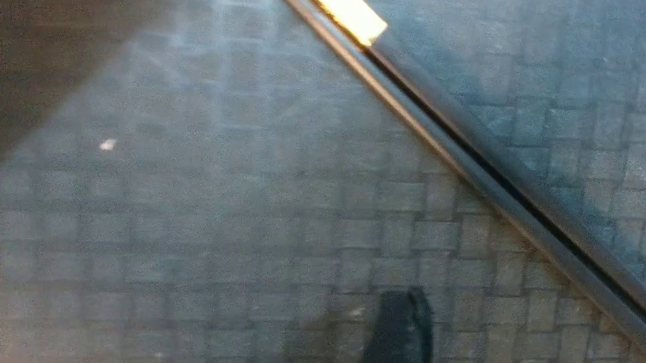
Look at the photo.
(1) If you measured straight from pixel (410, 68) to pixel (417, 269) with a ruler, what would you get in millimetres?
Solution: About 55 mm
(2) How far away from the viewer does pixel (35, 262) sit in millimetres?
Solution: About 149 mm
(3) How far is pixel (433, 269) located from pixel (35, 262) in millimetres?
Solution: About 105 mm
(4) camera to pixel (219, 305) distance pls
In millimetres, please.
Solution: About 154 mm
